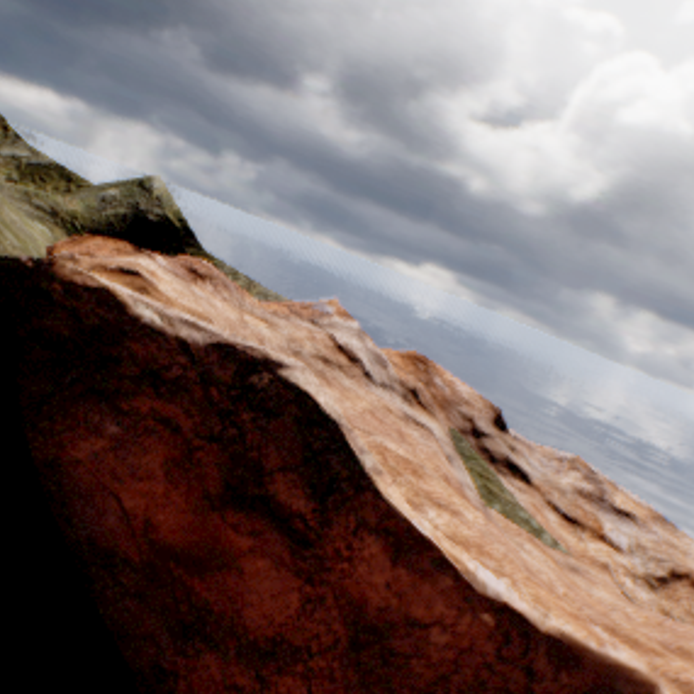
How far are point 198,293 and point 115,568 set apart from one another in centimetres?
1090

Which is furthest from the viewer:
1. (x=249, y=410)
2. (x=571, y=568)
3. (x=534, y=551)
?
(x=571, y=568)

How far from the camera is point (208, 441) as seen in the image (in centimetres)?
1928

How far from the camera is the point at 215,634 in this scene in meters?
17.9

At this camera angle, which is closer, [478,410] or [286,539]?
[286,539]

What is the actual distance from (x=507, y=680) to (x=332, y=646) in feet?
15.1

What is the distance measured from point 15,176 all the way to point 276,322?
24906 mm

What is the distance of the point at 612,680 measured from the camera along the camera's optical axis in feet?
64.5

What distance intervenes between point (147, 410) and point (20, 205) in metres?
21.3

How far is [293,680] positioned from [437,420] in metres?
18.2

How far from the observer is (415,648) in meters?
17.8

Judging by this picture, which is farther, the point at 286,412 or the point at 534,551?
the point at 534,551

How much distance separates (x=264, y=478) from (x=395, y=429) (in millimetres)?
9861

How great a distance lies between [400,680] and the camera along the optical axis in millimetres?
17783

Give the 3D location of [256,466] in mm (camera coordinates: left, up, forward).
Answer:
(2287, -3038, 19048)

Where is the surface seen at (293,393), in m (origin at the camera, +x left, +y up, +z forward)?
(1.38, -1.22, 19.05)

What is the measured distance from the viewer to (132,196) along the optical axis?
138 ft

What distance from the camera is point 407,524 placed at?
59.0ft

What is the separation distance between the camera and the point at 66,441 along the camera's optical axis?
1904cm

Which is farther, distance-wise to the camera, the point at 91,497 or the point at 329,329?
the point at 329,329

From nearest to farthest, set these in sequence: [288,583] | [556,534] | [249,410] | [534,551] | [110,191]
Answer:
[288,583] → [249,410] → [534,551] → [556,534] → [110,191]

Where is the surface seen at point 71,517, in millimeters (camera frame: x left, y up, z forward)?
(6962, -4337, 18540)

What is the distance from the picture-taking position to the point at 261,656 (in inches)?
683
